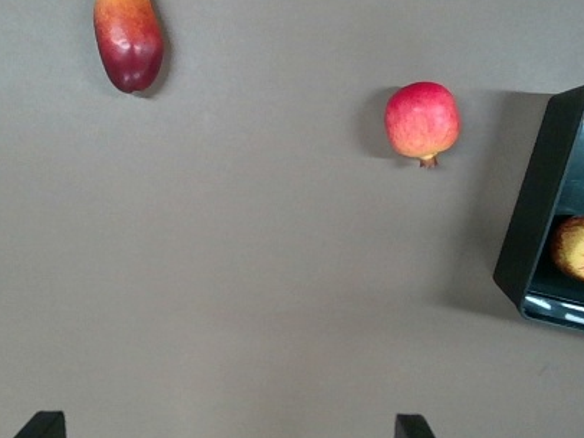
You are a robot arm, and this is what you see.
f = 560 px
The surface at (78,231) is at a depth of 64.7 cm.
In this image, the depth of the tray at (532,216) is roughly 59.4 cm.
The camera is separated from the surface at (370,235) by 65.1 cm.
